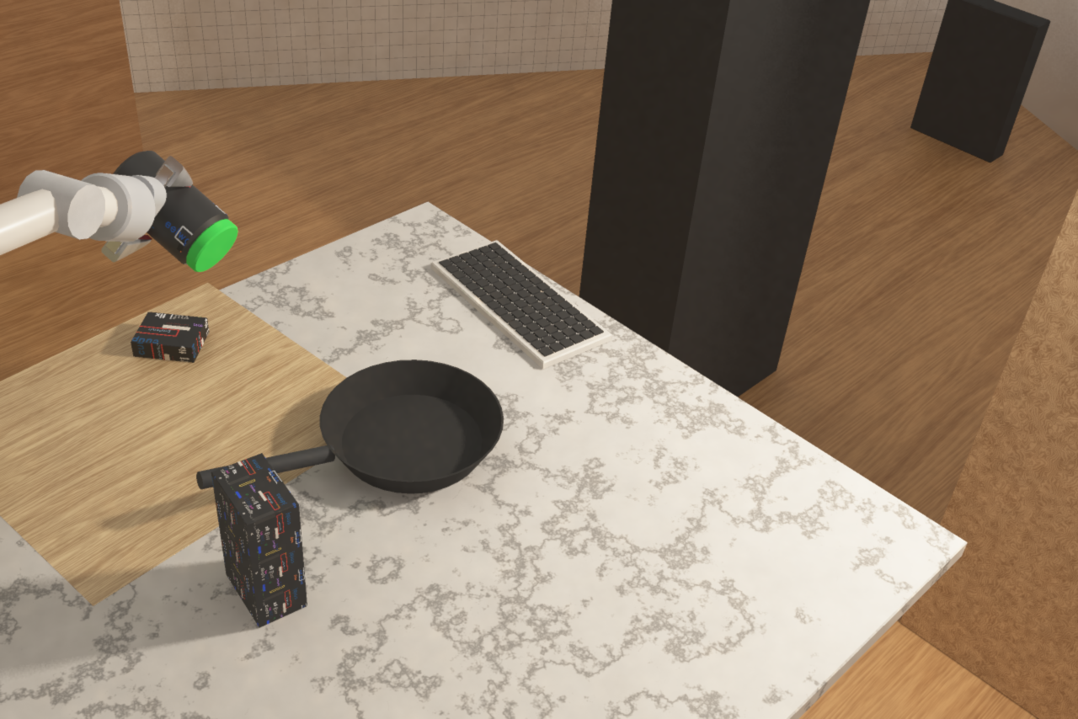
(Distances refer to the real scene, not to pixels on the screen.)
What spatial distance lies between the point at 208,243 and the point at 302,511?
13.66 inches

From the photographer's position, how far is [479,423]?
1.591m

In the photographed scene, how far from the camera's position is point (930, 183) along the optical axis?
389.3 centimetres

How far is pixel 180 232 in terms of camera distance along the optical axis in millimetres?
1373

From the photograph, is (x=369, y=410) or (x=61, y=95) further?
(x=61, y=95)

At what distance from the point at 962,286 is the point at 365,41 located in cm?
216.1

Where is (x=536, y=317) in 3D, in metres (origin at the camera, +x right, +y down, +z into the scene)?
(-0.004, -0.063, 1.772)

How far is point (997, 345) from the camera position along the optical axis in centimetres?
320.8

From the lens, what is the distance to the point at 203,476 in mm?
1385

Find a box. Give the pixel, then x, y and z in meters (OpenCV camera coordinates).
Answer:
[260,539], at (-0.292, 0.189, 1.231)

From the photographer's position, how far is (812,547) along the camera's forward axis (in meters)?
1.466

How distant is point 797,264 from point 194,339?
1.614 meters

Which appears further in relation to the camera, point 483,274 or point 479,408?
point 483,274

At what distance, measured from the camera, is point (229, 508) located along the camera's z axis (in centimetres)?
124.5

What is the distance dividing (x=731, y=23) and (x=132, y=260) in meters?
1.885

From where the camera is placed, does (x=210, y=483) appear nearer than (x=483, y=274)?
Yes

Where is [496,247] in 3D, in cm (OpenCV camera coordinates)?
(-6.9, -18.2, 191.3)

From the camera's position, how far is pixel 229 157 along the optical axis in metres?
3.708
